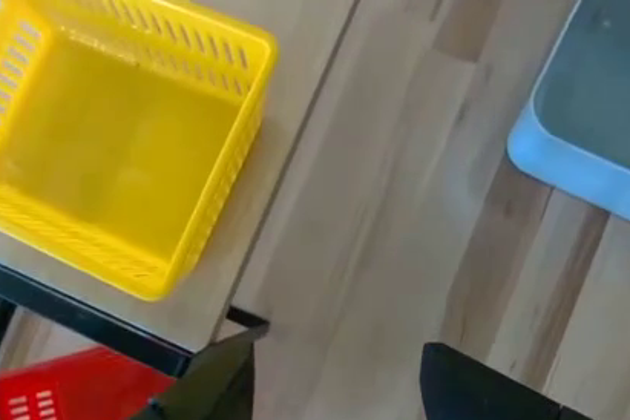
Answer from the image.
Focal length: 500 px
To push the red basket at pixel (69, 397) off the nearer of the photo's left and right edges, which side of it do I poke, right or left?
right

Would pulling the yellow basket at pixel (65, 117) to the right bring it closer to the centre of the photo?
yes

